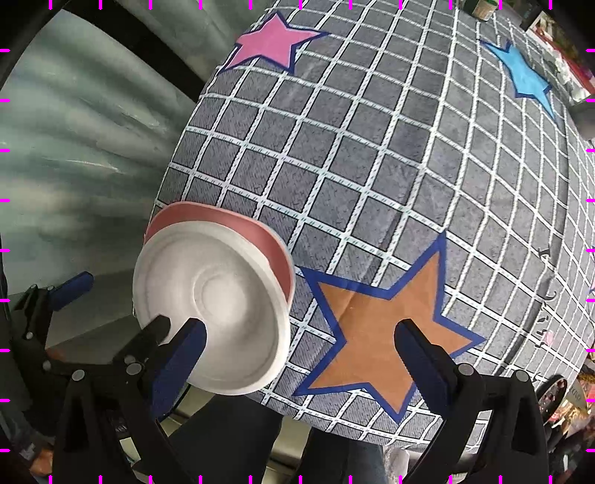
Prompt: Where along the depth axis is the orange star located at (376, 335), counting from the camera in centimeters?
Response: 26.4 cm

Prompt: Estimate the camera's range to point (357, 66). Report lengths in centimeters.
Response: 23.4 cm

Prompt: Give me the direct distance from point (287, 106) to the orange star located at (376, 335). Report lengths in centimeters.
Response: 31.5 cm

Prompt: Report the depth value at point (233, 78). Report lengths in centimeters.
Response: 25.7 cm

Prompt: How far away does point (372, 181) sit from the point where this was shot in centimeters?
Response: 25.2 cm

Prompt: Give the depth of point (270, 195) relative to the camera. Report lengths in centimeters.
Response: 26.9 cm

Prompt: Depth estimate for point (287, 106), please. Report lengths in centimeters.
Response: 25.5 cm

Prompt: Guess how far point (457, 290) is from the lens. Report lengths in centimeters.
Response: 24.4 cm

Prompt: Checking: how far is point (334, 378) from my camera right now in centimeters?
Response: 27.7 cm

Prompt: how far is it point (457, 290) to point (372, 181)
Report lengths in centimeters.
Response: 18.1 cm

